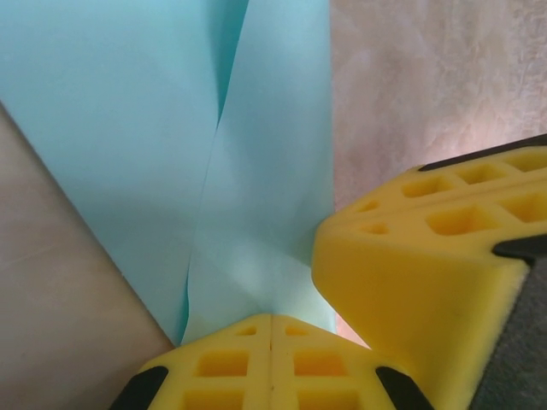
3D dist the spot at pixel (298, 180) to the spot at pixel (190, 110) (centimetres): 3.7
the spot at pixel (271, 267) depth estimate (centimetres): 9.2
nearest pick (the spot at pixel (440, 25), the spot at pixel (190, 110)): spot at pixel (190, 110)
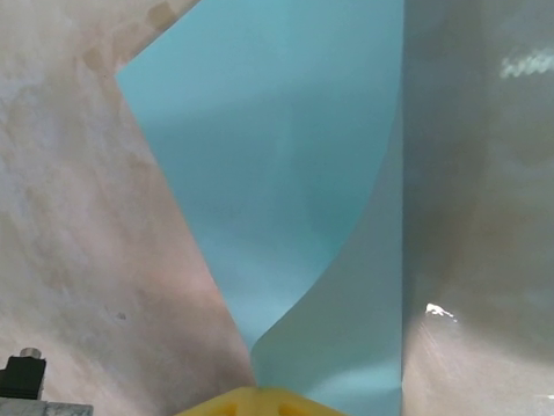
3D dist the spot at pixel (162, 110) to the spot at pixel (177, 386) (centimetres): 10.9
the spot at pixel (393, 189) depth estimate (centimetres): 9.8
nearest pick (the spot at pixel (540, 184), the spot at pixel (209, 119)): spot at pixel (540, 184)
